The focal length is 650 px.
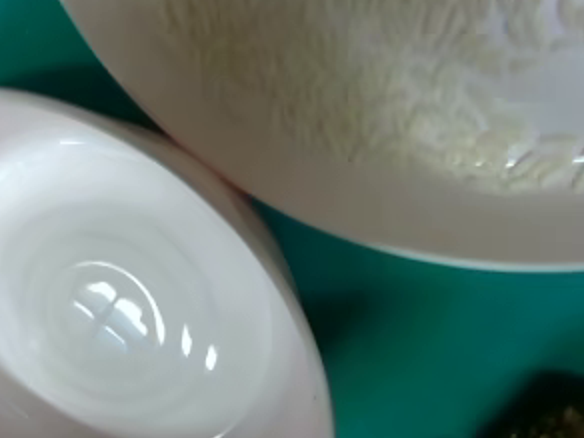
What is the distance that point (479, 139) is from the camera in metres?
0.133

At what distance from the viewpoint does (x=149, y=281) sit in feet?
0.495

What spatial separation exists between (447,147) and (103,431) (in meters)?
0.110

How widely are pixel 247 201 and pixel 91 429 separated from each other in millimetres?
77

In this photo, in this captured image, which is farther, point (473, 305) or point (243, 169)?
point (473, 305)

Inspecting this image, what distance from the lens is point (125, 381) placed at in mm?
159

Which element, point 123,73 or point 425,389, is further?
point 425,389

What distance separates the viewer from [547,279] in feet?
0.473

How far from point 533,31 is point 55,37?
0.097 m

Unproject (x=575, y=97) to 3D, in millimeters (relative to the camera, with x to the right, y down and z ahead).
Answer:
(52, -22, 130)

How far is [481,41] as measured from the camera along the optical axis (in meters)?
0.128

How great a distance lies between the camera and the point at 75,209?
14.7 centimetres

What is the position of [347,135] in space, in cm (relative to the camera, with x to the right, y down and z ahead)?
(1.1, -1.7, 13.4)

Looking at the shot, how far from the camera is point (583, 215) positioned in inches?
5.02

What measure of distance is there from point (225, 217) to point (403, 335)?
0.225ft

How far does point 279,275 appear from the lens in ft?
0.329

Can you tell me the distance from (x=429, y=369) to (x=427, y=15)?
0.078 m

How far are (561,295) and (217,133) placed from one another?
81 millimetres

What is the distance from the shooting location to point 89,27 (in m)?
0.118

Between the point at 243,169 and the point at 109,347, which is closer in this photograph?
the point at 243,169

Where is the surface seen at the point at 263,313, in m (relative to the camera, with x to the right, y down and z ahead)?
(-0.007, 0.022, 0.148)
